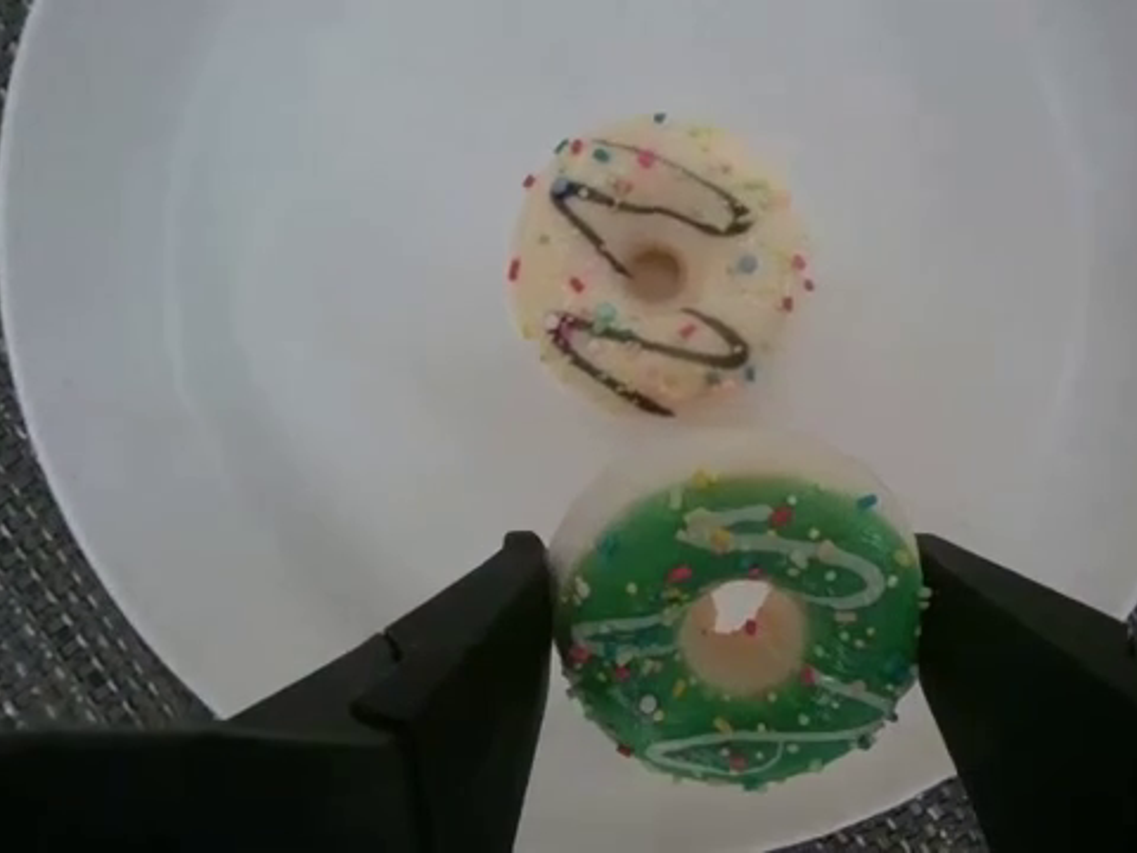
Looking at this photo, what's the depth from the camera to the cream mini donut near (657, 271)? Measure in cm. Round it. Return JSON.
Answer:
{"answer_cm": 12}
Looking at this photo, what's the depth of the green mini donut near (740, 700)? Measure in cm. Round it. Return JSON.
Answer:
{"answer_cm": 9}
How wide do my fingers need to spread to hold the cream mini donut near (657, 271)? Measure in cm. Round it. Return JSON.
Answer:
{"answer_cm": 4}
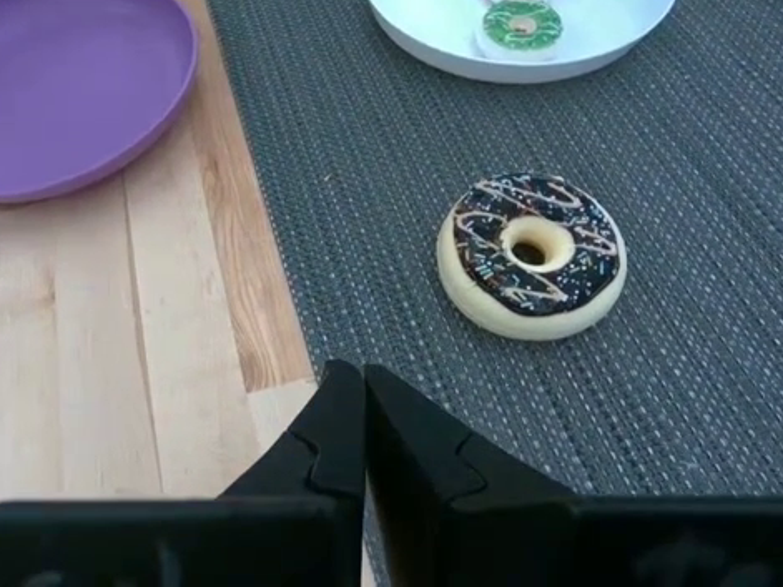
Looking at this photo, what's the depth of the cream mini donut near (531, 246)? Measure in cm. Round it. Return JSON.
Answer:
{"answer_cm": 25}
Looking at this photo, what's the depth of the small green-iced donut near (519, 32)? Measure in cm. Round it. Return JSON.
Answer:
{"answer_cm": 32}
